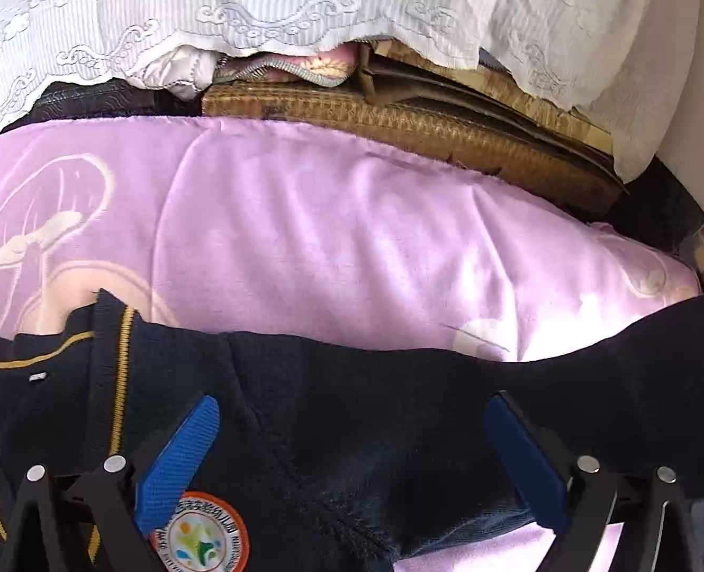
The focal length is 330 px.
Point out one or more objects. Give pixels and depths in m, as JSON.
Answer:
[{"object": "purple blanket", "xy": [328, 253], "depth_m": 0.195}]

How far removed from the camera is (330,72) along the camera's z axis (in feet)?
1.09

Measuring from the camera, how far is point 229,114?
0.32 metres

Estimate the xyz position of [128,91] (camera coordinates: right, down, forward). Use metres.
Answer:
(-0.311, -0.279, 0.316)

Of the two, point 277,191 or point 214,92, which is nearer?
point 277,191

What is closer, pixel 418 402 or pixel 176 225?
pixel 418 402

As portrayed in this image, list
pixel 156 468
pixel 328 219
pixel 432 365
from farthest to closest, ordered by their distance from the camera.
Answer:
pixel 328 219, pixel 432 365, pixel 156 468

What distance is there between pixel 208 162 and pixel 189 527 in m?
0.23

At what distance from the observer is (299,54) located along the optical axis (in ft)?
0.94

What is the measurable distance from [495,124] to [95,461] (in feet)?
1.70

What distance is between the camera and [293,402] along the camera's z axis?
6.02 inches

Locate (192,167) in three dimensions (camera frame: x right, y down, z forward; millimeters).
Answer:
(-116, -88, 206)

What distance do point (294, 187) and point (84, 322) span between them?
16.1 centimetres

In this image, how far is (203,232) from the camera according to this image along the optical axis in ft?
0.60

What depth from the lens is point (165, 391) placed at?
0.461 ft

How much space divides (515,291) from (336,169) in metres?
0.16

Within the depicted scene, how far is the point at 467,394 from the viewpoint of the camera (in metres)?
0.16

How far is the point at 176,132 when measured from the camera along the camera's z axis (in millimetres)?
238
